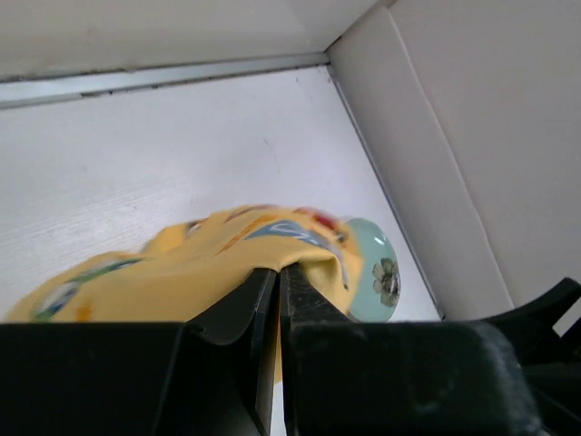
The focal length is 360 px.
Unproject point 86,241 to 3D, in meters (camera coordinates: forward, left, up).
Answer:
(0.385, 0.225, -0.020)

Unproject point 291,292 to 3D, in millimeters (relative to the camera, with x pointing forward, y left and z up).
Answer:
(100, 0, -20)

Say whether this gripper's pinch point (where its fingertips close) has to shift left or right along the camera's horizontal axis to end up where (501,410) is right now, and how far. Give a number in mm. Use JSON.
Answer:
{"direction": "right", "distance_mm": 23}

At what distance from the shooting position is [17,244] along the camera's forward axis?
344mm

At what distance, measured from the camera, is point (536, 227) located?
685 mm

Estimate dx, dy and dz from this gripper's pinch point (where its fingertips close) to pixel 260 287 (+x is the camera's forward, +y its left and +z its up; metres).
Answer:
(-0.045, 0.004, -0.003)

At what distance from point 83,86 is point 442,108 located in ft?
2.06

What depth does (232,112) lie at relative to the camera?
0.57 metres

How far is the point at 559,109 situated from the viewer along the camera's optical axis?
0.59 metres

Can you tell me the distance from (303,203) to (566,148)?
464 mm

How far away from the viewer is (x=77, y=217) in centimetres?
38.5

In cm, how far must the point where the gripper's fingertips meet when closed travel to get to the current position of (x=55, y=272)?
31.8

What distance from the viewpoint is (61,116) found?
399mm

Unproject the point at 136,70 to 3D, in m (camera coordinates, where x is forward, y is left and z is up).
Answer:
(0.477, 0.212, 0.207)

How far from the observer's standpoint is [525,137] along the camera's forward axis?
2.105 ft

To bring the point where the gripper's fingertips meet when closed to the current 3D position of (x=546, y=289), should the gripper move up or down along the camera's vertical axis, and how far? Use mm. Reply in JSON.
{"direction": "down", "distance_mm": 119}

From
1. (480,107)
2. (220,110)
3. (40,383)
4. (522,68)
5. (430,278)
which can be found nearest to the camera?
(40,383)

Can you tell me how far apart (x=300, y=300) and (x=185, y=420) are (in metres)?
0.06

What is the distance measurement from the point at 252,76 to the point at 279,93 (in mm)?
59

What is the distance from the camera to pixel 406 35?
0.70 metres

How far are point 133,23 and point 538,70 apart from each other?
0.63 m

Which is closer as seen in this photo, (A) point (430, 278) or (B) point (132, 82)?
(B) point (132, 82)

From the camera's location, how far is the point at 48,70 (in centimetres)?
40.2

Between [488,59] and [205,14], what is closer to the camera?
[205,14]

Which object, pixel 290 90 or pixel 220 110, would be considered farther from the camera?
pixel 290 90

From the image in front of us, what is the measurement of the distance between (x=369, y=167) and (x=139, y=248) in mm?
532

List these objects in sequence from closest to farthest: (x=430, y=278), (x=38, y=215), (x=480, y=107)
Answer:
(x=38, y=215) → (x=480, y=107) → (x=430, y=278)
